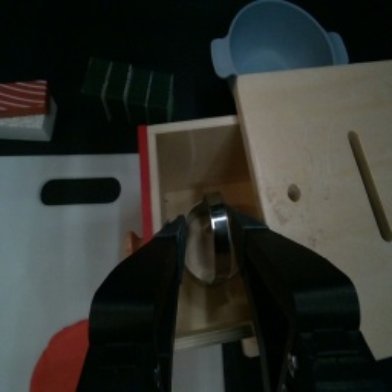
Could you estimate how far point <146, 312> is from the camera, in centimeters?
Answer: 7.0
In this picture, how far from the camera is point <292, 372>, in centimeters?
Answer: 7.5
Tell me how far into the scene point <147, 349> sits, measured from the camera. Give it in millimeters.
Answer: 70
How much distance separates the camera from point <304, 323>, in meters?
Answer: 0.071
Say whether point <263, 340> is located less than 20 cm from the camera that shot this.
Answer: Yes.
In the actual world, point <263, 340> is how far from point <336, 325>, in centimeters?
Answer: 3.8
